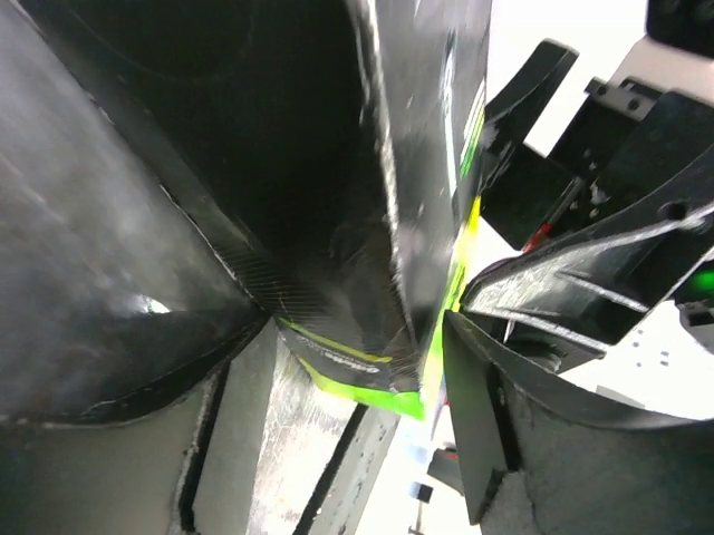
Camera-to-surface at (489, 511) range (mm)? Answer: 93
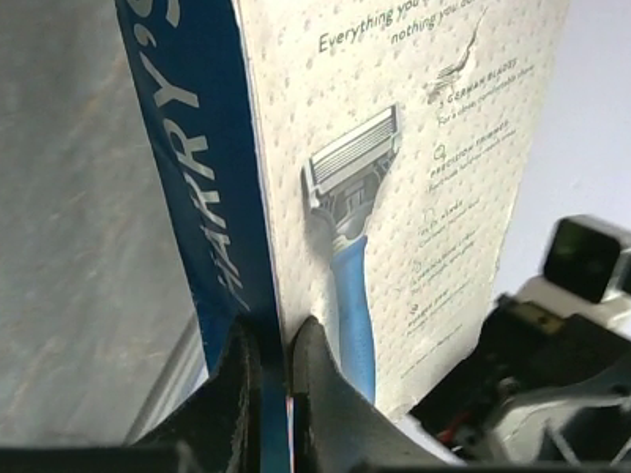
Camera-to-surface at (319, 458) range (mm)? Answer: 71
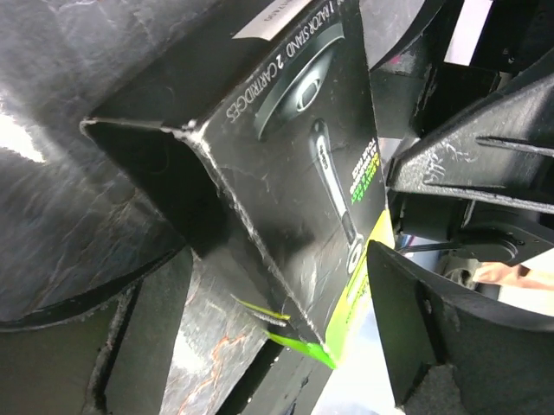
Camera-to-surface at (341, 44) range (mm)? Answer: 122
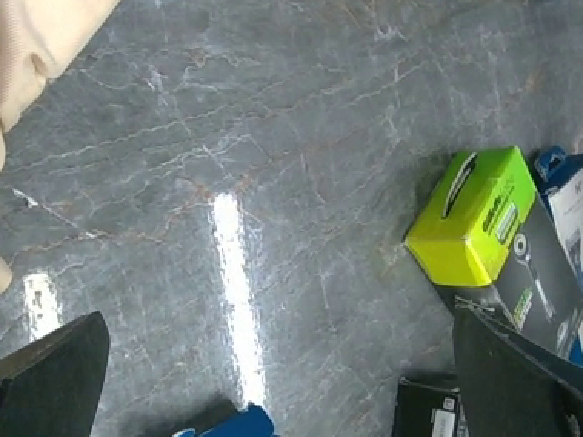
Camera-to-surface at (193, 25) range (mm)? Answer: 326
